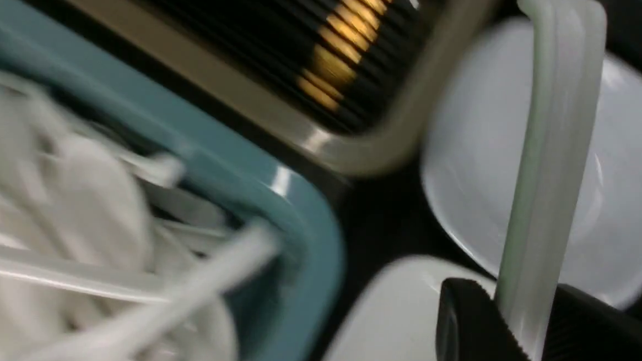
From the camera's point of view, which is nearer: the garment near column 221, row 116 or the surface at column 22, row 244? Not in view
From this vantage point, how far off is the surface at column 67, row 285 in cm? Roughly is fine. Approx. 21 cm
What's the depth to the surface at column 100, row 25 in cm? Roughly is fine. Approx. 21 cm
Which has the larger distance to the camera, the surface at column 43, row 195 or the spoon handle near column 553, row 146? The surface at column 43, row 195
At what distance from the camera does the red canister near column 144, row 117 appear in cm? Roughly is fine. Not in this picture
